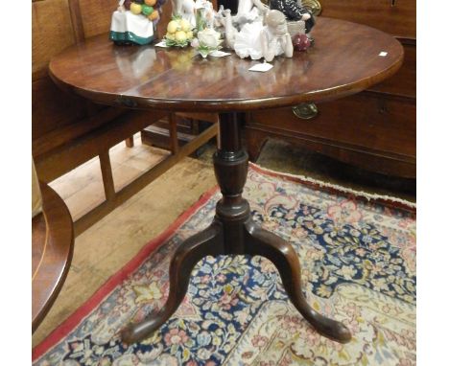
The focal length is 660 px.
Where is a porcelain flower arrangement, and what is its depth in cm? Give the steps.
Position in the image: (206, 41)
Endpoints: (195, 48), (219, 34)
Apparent span = sqrt((219 - 195)^2 + (48 - 34)^2) = 28 px
Real span: about 6.5 cm
Depth = focal length * real span / apparent span = 660 * 6.5 / 28 = 153.2 cm
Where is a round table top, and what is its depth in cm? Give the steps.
Position in the image: (228, 75)
Endpoints: (56, 80), (401, 63)
Apparent span = sqrt((401 - 56)^2 + (80 - 63)^2) = 345 px
Real span: about 75.8 cm
Depth = focal length * real span / apparent span = 660 * 75.8 / 345 = 145.0 cm
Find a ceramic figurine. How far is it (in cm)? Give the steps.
Position in the image: (265, 38)
Endpoints: (234, 48), (287, 31)
Apparent span = sqrt((287 - 234)^2 + (48 - 31)^2) = 56 px
Real span: about 12.7 cm
Depth = focal length * real span / apparent span = 660 * 12.7 / 56 = 149.7 cm
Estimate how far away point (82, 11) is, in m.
1.936
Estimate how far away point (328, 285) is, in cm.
195.3
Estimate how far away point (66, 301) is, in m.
1.938
